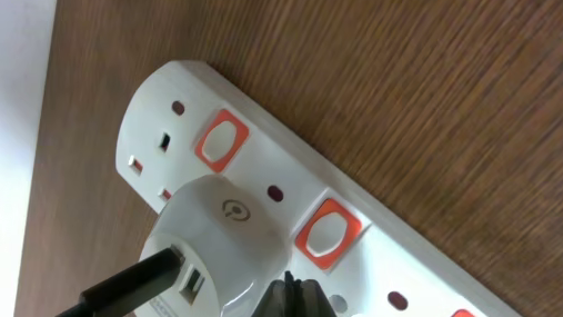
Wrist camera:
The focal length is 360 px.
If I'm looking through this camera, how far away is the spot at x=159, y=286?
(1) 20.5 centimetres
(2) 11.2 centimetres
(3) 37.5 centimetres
(2) 11.2 centimetres
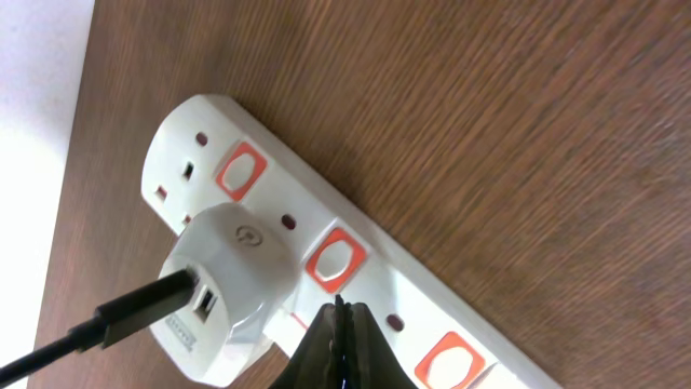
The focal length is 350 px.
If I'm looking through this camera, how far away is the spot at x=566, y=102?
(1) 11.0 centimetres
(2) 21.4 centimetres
(1) 11.0 centimetres
